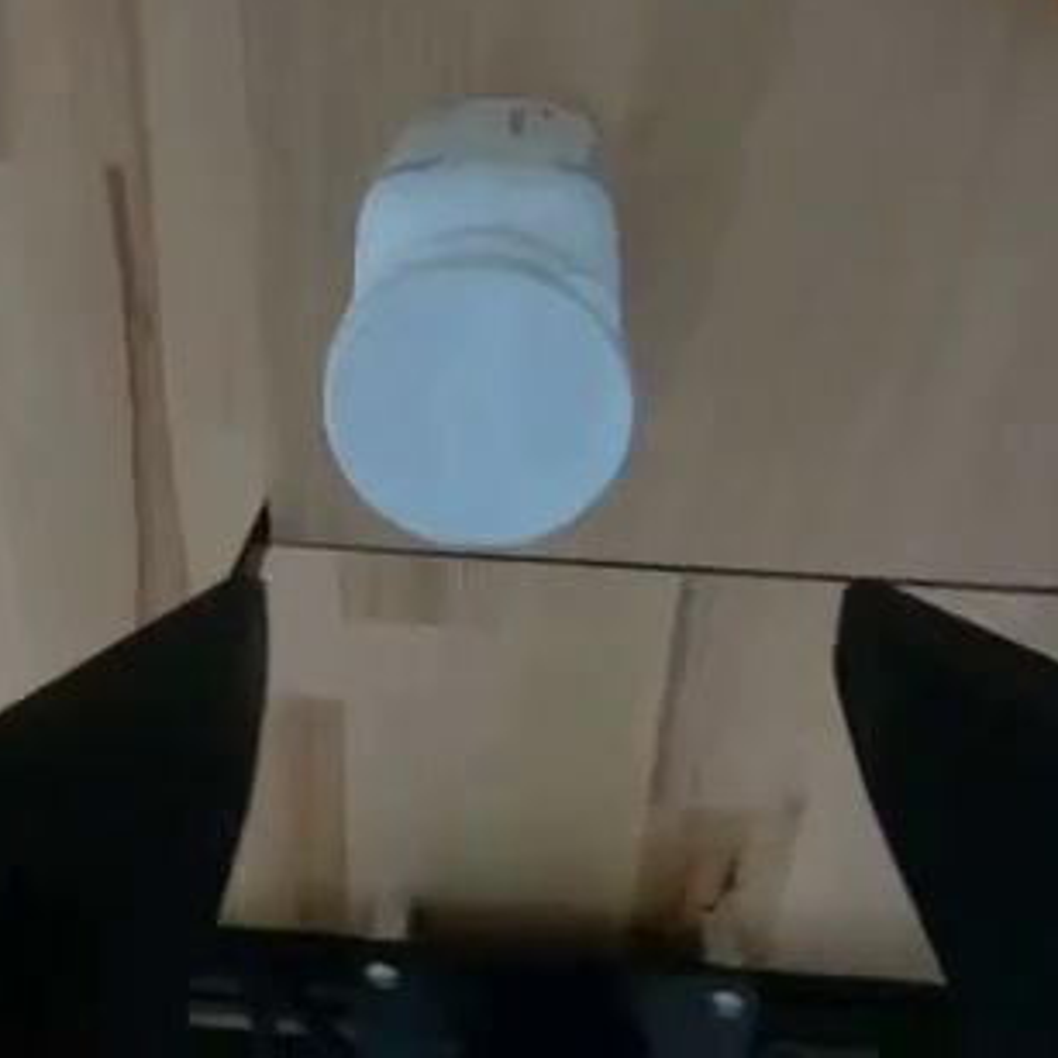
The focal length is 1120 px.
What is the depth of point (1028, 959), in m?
0.079
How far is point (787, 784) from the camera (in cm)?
33.1
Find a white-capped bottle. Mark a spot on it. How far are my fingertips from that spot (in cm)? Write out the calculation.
Where the fingertips would meet: at (576, 643), depth ≈ 11.0 cm
White-capped bottle: at (477, 370), depth ≈ 13.8 cm
Forward = object depth - fingertip depth = 13.8 - 11.0 = 2.8 cm
Right of the fingertips ≈ -1.0 cm
Down from the fingertips ≈ -2.9 cm
Total distance = √(forward² + right² + down²) = √(2.8² + (-1.0)² + (-2.9)²) = 4.2 cm
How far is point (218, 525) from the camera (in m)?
0.302
